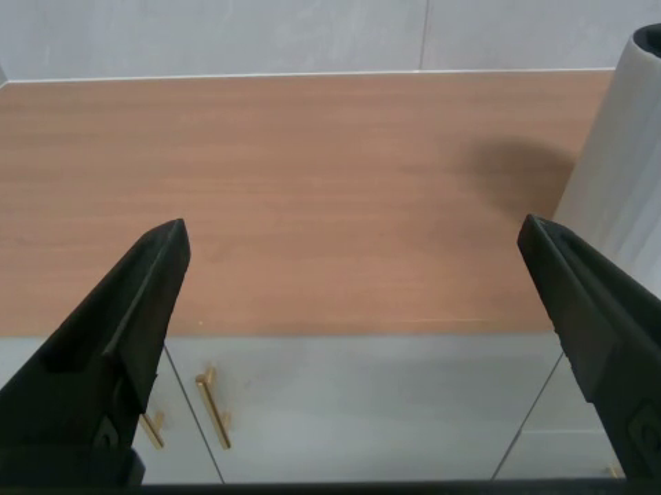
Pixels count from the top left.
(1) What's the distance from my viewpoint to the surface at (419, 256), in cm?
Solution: 44.6 centimeters
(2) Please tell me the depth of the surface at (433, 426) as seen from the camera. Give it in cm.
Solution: 55.4 centimeters
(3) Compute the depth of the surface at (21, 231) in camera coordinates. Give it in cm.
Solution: 48.2 centimeters
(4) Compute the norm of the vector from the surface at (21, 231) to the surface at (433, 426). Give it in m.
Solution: 0.534 meters
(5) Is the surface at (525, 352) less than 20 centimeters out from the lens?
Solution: no
